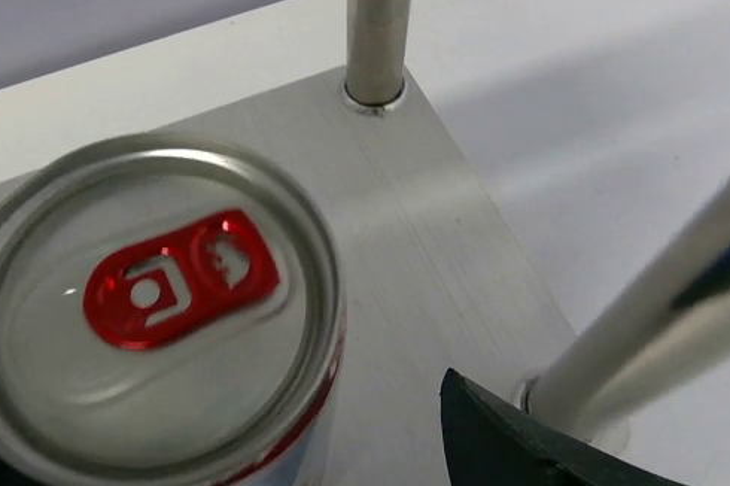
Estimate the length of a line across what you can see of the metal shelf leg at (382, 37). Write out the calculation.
Physical size ≈ 2.3 cm
Endpoints: (346, 35), (406, 39)
Size in the image = √((406 - 346)² + (39 - 35)²) = 60 px
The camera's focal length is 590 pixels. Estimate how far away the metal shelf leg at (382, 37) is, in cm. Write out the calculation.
Depth = focal length · physical size / size in the image = 590 · 2.3 / 60 = 22.6 cm
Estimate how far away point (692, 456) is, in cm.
25.0
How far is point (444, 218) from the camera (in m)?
0.231
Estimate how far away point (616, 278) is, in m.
0.286
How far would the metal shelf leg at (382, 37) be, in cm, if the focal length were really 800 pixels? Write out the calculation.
Depth = focal length · physical size / size in the image = 800 · 2.3 / 60 = 30.7 cm
